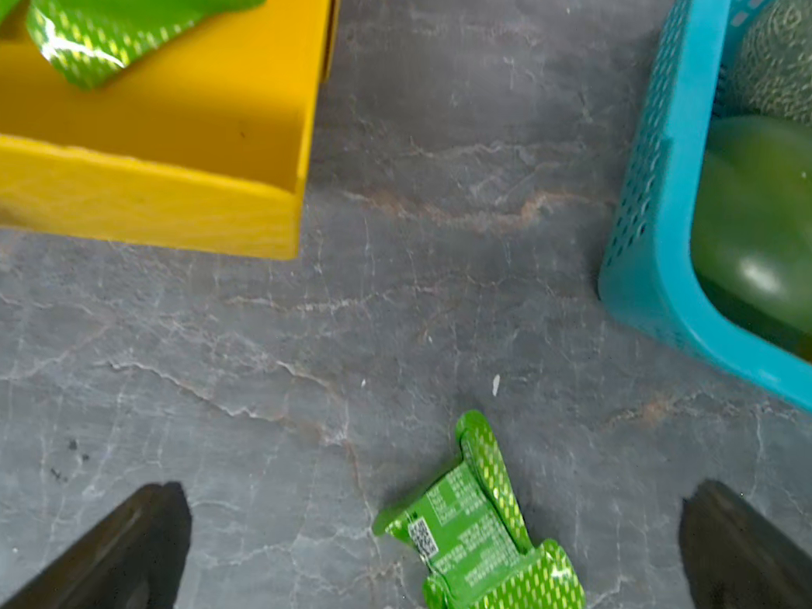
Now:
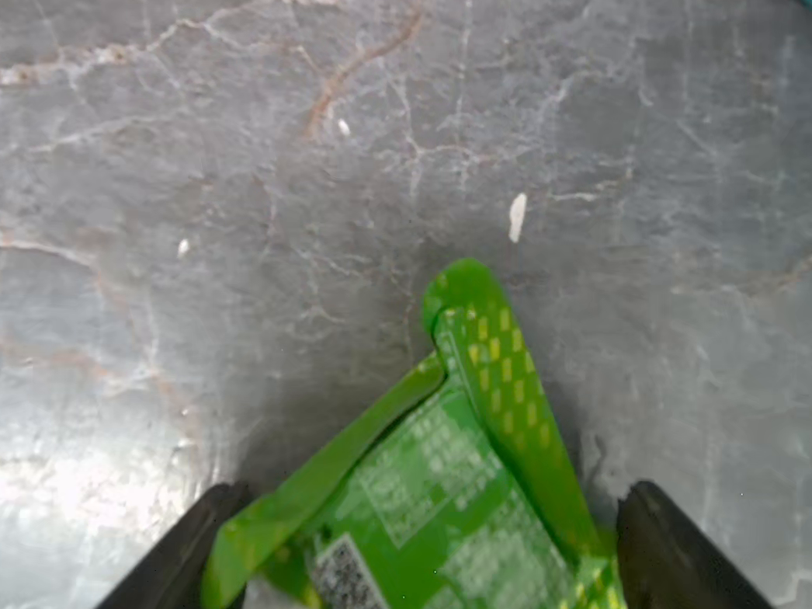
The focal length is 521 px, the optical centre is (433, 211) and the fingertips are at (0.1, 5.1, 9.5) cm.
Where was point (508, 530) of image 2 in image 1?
[487, 526]
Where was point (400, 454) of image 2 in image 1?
[443, 488]
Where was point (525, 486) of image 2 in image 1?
[496, 510]
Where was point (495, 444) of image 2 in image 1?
[483, 490]
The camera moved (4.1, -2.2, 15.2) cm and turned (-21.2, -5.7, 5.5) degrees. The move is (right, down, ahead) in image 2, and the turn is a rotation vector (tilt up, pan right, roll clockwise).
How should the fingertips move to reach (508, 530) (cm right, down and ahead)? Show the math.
Same point in image 1: (487, 526)
Lens distortion: small, but non-square pixels can throw off triangulation
Depth by eye ≈ 8.7 cm
Right of the camera ≈ 1.3 cm
Down from the camera ≈ 5.0 cm
Offset = (right, down, depth) - fingertips = (1.3, 5.0, 8.7) - (0.1, 5.1, 9.5) = (1.2, -0.1, -0.8) cm
Between the fingers? yes
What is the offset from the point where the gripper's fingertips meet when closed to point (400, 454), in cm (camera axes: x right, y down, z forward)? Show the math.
Same point in image 1: (443, 488)
Lens distortion: small, but non-square pixels can throw off triangulation
Depth by eye ≈ 8.5 cm
Right of the camera ≈ -0.5 cm
Down from the camera ≈ 3.7 cm
Offset = (right, down, depth) - fingertips = (-0.5, 3.7, 8.5) - (0.1, 5.1, 9.5) = (-0.6, -1.4, -1.0) cm
Between the fingers? maybe
